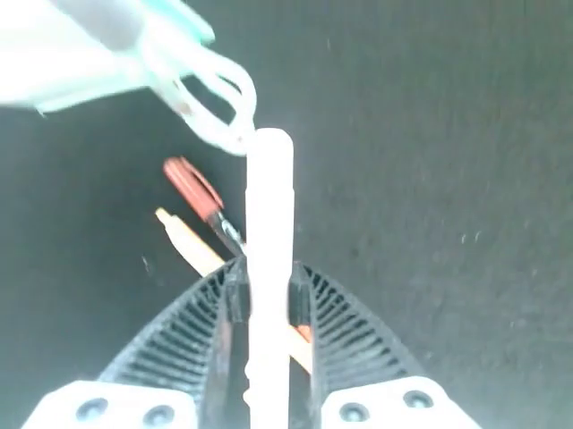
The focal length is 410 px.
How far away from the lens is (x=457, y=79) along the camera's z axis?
0.253m

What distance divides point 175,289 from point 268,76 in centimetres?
14.9

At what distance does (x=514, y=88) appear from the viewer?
248 millimetres

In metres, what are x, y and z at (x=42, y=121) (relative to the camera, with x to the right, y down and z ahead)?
(-0.167, -0.061, 0.283)

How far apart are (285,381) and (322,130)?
6.32 inches

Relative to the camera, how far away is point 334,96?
0.850 feet

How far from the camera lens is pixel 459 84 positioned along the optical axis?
9.92 inches

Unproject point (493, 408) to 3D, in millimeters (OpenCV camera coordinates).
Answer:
(114, 108, 220)

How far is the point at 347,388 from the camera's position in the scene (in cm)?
8.3

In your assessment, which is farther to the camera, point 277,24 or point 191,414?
point 277,24

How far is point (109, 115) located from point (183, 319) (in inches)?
8.51

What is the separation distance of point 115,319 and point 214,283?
0.159m

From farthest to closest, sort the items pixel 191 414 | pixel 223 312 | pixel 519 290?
1. pixel 519 290
2. pixel 223 312
3. pixel 191 414

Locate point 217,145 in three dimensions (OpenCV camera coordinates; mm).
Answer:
(-43, -42, 263)

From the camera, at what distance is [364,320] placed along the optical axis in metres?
0.103

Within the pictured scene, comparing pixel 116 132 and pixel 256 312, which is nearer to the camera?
pixel 256 312

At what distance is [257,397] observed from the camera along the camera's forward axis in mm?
142

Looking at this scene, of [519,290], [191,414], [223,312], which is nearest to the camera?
[191,414]

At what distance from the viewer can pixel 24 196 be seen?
10.81 inches

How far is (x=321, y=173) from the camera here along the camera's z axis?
252 mm

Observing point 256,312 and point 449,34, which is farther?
point 449,34

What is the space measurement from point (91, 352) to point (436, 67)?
0.278 metres

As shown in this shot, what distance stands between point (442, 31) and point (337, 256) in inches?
6.20
